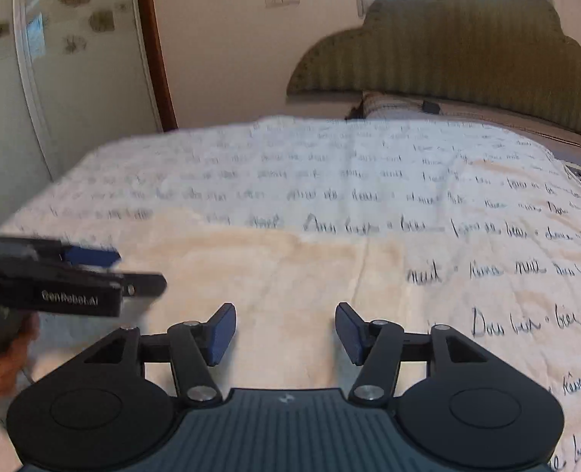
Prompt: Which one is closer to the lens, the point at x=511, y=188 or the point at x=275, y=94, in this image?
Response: point at x=511, y=188

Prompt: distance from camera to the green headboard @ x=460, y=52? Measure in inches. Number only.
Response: 37.6

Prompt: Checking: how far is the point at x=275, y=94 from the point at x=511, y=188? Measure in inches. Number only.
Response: 50.6

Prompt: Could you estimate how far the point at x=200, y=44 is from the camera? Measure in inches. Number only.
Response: 49.0

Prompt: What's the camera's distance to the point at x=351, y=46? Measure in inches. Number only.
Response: 43.2

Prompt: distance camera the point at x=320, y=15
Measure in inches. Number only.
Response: 41.9

